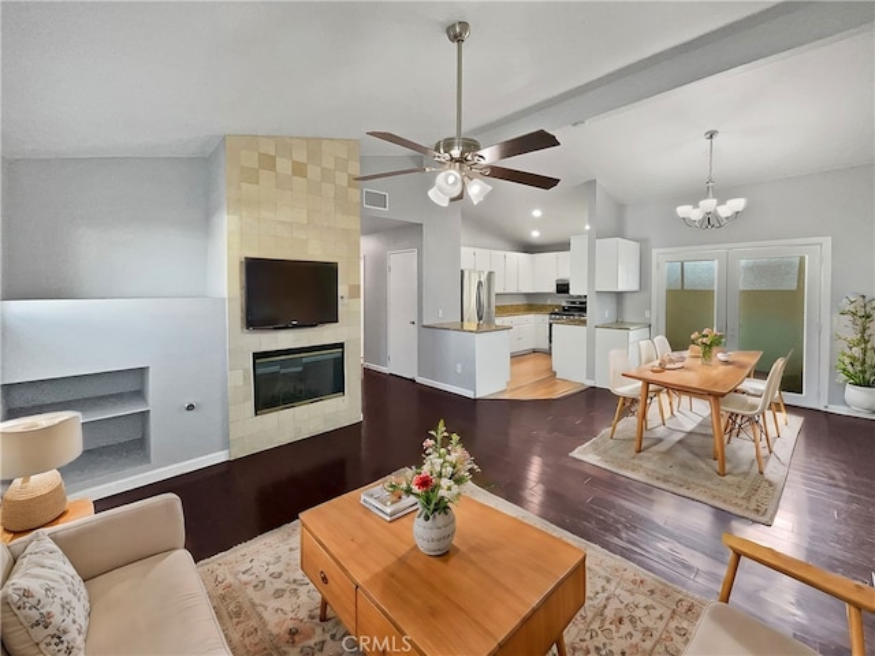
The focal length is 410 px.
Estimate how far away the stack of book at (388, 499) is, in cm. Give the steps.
Endpoints: (360, 496), (410, 472)
Real size ≈ 26.3 cm
Size in the image = √((410 - 360)² + (496 - 472)²) = 55 px
Depth = focal length · real size / size in the image = 410 · 26.3 / 55 = 196.1 cm
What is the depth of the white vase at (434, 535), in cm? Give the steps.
Endpoints: (435, 511), (435, 556)
Real size ≈ 17.7 cm
Size in the image = 556 - 511 = 45 px
Depth = focal length · real size / size in the image = 410 · 17.7 / 45 = 161.3 cm
